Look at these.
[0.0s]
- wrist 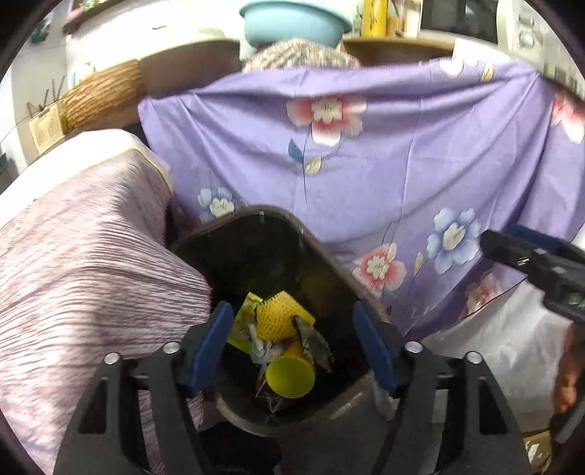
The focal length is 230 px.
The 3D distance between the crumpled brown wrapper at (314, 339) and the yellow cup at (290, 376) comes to 8 centimetres.
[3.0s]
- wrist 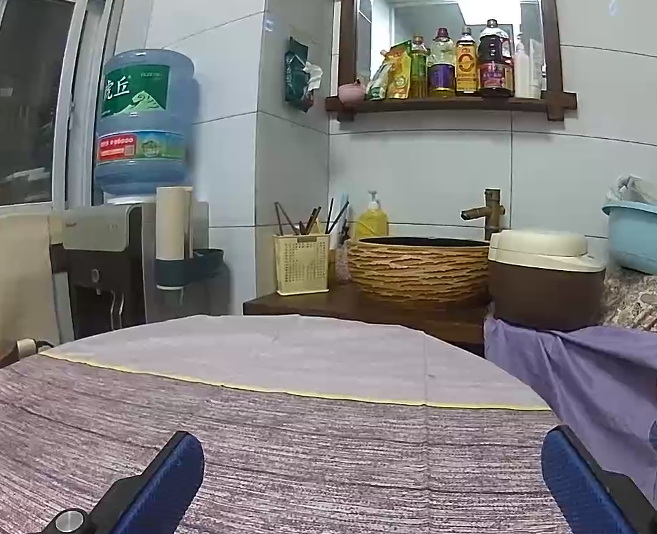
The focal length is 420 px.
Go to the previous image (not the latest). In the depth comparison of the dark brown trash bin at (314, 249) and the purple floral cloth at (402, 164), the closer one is the dark brown trash bin.
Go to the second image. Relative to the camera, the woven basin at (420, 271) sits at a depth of 87 centimetres.
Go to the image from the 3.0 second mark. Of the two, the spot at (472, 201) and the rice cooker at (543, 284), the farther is the spot at (472, 201).
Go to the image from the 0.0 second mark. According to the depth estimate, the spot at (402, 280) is 48 centimetres from the camera.
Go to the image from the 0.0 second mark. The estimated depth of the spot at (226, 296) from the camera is 46 centimetres.
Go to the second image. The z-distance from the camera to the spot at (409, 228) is 130 centimetres.
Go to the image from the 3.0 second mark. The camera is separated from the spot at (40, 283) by 97 centimetres.
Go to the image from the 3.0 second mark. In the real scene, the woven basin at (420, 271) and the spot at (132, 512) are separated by 83 centimetres, point to point.
